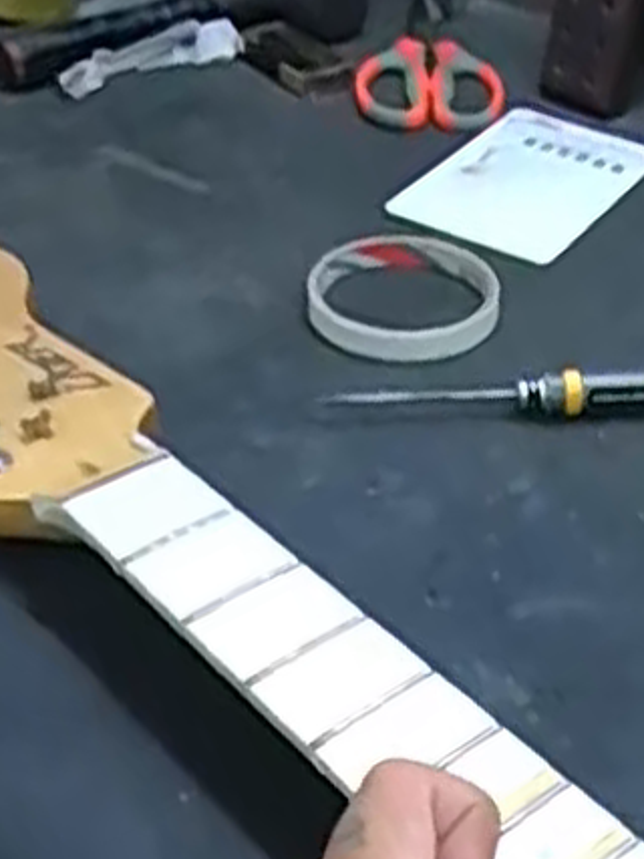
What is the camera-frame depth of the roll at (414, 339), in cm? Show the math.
Opposite edges: (303, 297), (501, 297)
True size parallel to the image plane: about 8.8 cm
Size in the image = 501 - 303 = 198 px
Focal length: about 1330 px
Distance from the camera = focal length * true size / size in the image = 1330 * 8.8 / 198 = 59.1 cm
